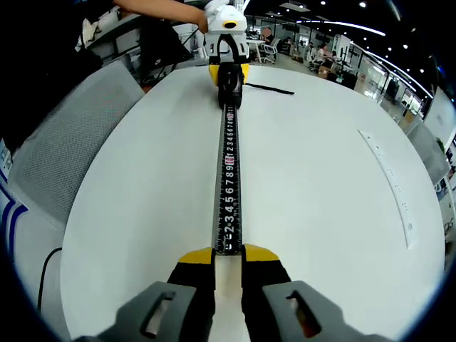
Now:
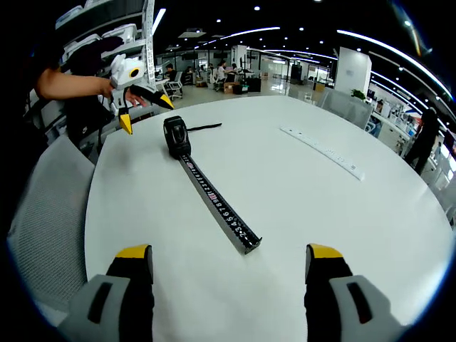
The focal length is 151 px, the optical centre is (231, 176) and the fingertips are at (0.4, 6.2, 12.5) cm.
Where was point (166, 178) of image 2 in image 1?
[200, 123]
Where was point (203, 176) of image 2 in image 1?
[236, 132]
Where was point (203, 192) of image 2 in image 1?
[222, 150]
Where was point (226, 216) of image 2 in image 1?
[227, 195]
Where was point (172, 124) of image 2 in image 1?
[227, 67]
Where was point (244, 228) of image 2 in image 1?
[236, 222]
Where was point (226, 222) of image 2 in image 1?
[220, 202]
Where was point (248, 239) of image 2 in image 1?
[230, 240]
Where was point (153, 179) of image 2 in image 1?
[185, 120]
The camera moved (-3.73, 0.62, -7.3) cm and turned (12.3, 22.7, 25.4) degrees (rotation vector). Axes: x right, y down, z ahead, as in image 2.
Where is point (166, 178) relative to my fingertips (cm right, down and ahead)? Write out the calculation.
In image 1: (200, 123)
Lens distortion: small
Without the rotation = (200, 123) rotated by (-12.3, -22.7, -25.4) degrees = (116, 185)
Shift in x = 116 - 166 = -50 px
Pixels from centre = 116 - 231 = -115 px
Depth = (focal length × move right - pixels from centre × move ahead) / shift = (151 × (-3.73) - (-115) × (-7.3)) / (-50) = (-563.23 - 839.5) / (-50) = -1402.73 / (-50) = 28.1 cm
Right of the camera ≈ -12.8 cm
Down from the camera ≈ 0.5 cm
From the fingertips = (right, down, depth) - fingertips = (-12.8, 0.5, 28.1) - (0.4, 6.2, 12.5) = (-13.2, -5.7, 15.6) cm
Is that point where the fingertips would close? no
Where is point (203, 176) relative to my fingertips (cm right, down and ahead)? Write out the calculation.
In image 1: (236, 132)
Lens distortion: small
Without the rotation = (236, 132) rotated by (-12.3, -22.7, -25.4) degrees = (163, 179)
Shift in x = 163 - 203 = -40 px
Pixels from centre = 163 - 231 = -68 px
Depth = (focal length × move right - pixels from centre × move ahead) / shift = (151 × (-3.73) - (-68) × (-7.3)) / (-40) = (-563.23 - 496.4) / (-40) = -1059.63 / (-40) = 26.5 cm
Right of the camera = (x - centre x) × depth / focal length = (203 - 231) × 26.5 / 151 = -4.9 cm
Down from the camera = (y - centre y) × depth / focal length = (176 - 176) × 26.5 / 151 = 0.0 cm
From the fingertips = (right, down, depth) - fingertips = (-4.9, 0.0, 26.5) - (0.4, 6.2, 12.5) = (-5.3, -6.2, 14.0) cm
Is that point where the fingertips would close? no
